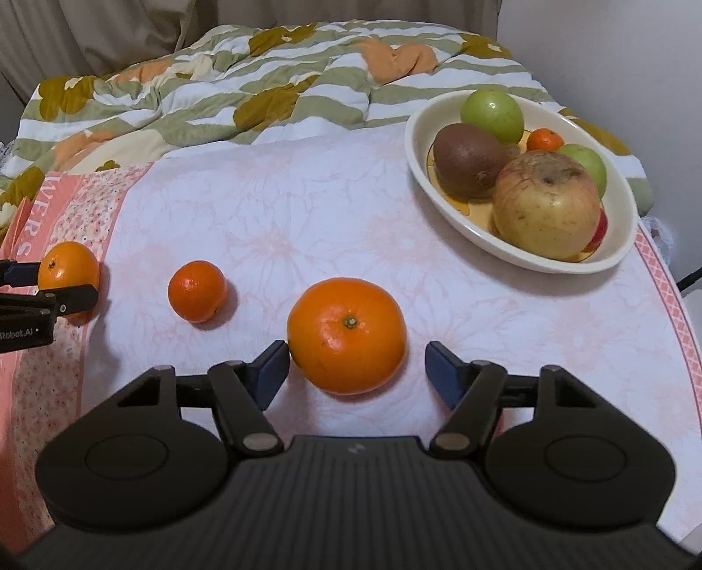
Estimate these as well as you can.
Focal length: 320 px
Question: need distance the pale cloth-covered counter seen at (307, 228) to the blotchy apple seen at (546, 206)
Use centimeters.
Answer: About 15.4 centimeters.

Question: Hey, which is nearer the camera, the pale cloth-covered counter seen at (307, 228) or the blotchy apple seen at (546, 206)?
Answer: The nearer one is the blotchy apple.

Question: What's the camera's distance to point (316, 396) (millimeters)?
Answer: Close to 167 millimeters.

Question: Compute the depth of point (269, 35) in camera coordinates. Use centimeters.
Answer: It's 85.2 centimeters away.

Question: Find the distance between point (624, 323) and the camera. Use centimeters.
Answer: Point (624, 323) sits about 17.6 centimeters away.

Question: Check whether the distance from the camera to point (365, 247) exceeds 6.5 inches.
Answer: yes

